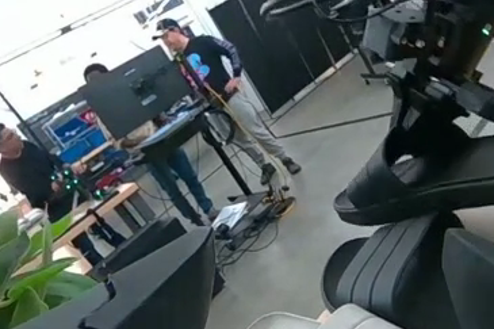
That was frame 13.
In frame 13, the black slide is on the right.
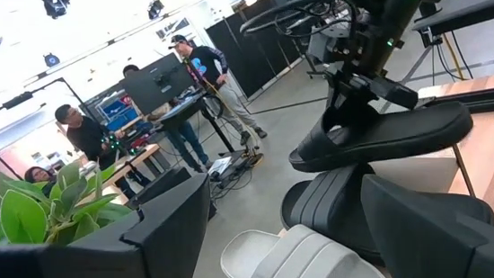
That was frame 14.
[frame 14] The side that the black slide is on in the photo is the right.
